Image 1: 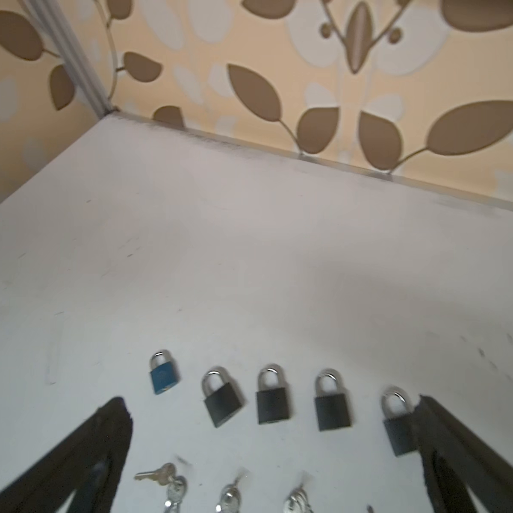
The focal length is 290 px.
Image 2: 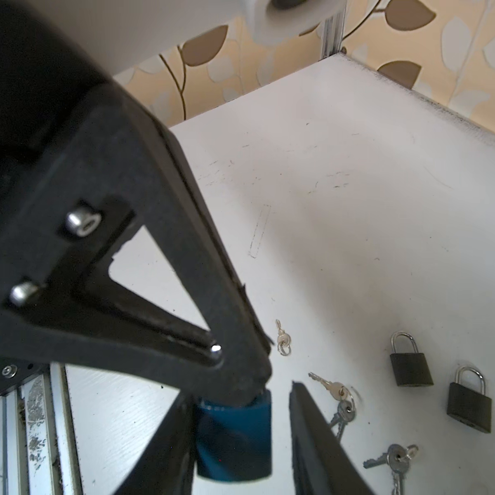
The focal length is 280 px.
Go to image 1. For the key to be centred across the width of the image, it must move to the right.
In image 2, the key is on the right.
